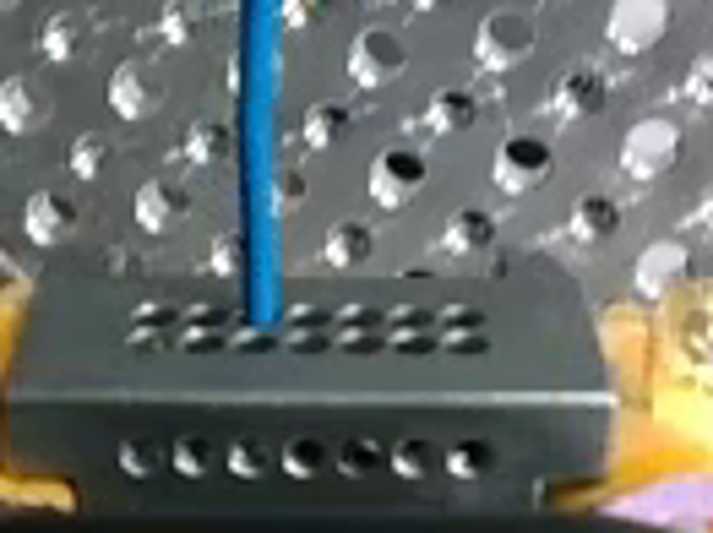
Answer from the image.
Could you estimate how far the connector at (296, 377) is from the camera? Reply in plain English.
Looks like 12 cm.
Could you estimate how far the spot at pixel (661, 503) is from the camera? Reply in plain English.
Looks like 12 cm.
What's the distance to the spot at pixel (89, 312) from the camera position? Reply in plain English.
12 cm.
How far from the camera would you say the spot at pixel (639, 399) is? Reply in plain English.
12 cm, roughly.
